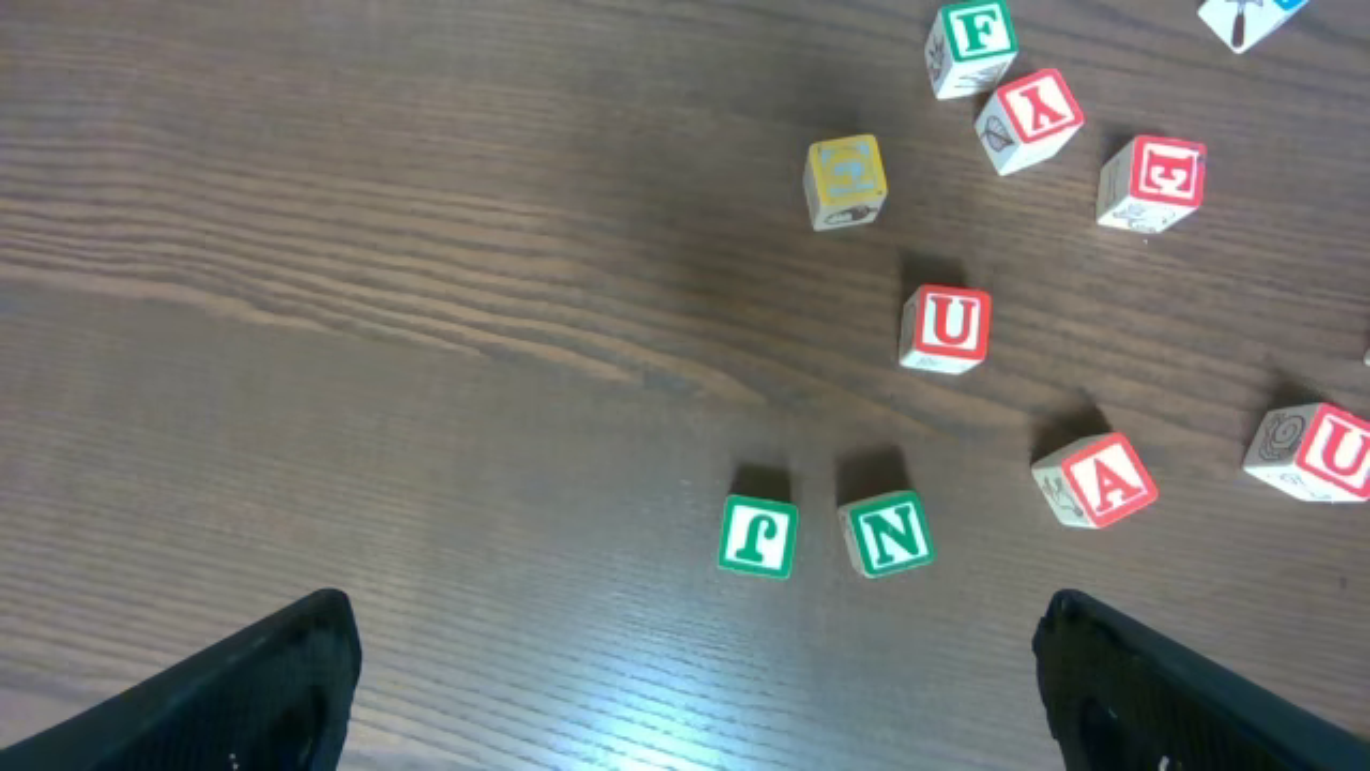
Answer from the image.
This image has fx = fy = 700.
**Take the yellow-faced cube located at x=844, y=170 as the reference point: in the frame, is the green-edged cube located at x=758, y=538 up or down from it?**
down

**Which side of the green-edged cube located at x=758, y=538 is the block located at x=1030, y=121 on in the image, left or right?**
right

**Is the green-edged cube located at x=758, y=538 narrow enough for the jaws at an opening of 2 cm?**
no

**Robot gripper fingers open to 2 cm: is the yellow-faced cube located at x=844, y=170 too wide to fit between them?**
yes

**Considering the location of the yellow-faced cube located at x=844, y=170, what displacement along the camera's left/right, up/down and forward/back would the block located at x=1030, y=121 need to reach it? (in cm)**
left by 8.3 cm, down by 2.2 cm, forward by 0.2 cm

